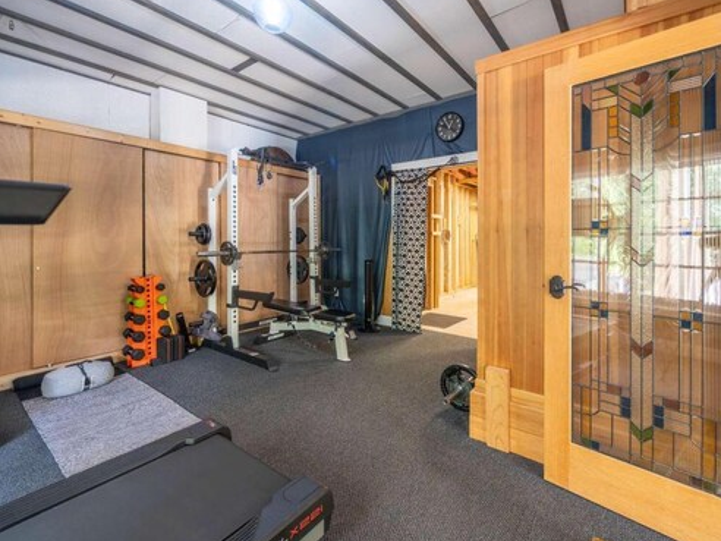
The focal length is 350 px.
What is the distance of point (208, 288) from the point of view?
13.4ft

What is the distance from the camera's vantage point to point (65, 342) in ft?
10.9

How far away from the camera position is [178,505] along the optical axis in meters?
1.22

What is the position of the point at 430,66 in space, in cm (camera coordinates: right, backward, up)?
(70, -348, 200)

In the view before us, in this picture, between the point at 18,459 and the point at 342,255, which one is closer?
the point at 18,459

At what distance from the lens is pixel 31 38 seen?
311cm

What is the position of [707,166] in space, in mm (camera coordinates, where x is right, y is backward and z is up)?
(1441, -1416, 431)

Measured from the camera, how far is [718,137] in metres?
1.38

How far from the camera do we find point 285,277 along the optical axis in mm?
5263

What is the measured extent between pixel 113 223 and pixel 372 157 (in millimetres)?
3230

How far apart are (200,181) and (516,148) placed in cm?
361

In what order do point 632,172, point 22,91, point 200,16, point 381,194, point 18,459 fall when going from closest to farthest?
point 632,172 < point 18,459 < point 200,16 < point 22,91 < point 381,194

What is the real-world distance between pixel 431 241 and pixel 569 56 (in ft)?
14.9

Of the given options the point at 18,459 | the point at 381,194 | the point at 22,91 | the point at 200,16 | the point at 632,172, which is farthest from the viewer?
the point at 381,194

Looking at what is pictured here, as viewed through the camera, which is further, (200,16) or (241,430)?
(200,16)

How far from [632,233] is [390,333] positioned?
343 cm

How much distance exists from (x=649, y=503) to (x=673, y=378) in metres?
0.54

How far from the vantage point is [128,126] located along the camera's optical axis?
4082 mm

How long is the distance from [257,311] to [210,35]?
318 centimetres

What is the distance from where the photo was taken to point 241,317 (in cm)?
481

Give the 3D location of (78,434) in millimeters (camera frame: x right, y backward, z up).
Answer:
(-1766, -2295, -1034)

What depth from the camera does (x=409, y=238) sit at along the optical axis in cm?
481
